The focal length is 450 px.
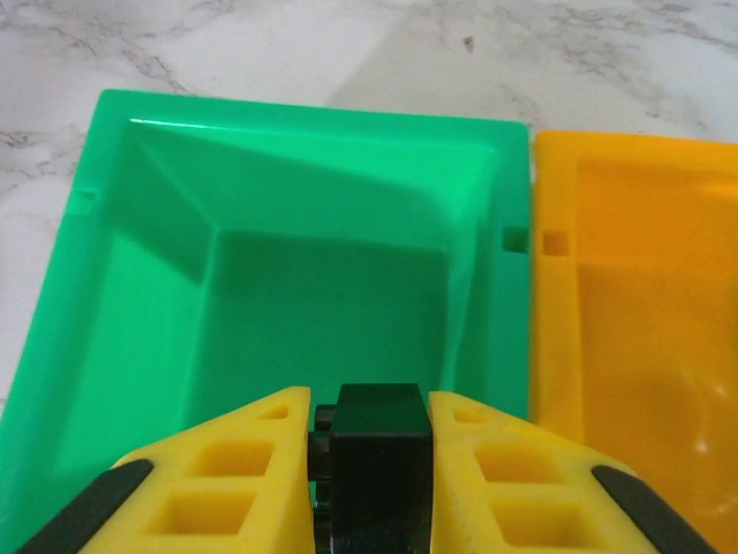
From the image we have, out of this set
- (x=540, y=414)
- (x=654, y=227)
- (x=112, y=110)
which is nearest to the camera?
(x=540, y=414)

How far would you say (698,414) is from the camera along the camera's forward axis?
17.4cm

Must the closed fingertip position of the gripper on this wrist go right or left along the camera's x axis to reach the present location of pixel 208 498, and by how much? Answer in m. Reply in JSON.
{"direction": "left", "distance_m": 0.022}

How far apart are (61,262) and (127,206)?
0.92 inches

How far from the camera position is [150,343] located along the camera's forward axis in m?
0.147

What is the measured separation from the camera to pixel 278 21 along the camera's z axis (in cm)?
23.0

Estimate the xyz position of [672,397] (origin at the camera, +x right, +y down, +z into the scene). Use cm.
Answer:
(12.0, 4.8, 17.6)

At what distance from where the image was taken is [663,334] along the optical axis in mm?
182

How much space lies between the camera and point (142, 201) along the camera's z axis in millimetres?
135

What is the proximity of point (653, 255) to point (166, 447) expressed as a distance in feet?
0.606

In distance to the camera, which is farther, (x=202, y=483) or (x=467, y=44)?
(x=467, y=44)

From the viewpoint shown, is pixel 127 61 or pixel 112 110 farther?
pixel 127 61

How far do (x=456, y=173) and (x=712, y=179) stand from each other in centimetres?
7.2

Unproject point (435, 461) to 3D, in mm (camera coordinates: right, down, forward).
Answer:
(11, 31, 75)

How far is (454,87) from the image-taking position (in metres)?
0.219

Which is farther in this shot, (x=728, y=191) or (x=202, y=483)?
(x=728, y=191)

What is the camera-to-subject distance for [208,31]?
0.228 metres

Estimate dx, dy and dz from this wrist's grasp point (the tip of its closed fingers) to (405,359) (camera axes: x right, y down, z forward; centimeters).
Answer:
(1.4, 0.4, 8.4)

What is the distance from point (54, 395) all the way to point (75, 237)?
0.039 meters

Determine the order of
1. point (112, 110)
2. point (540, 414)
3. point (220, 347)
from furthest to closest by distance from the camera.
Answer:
point (220, 347)
point (112, 110)
point (540, 414)

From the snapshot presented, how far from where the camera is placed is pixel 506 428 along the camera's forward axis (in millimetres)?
75

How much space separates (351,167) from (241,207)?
0.181 ft

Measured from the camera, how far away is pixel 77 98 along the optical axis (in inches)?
8.56

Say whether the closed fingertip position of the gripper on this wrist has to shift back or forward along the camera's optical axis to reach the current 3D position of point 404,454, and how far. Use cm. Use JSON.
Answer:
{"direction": "back", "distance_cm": 2.3}

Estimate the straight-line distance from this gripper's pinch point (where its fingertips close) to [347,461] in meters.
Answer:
0.023

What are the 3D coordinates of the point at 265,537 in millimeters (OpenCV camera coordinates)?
(-12, 31, 52)

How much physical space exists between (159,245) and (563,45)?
21.3 cm
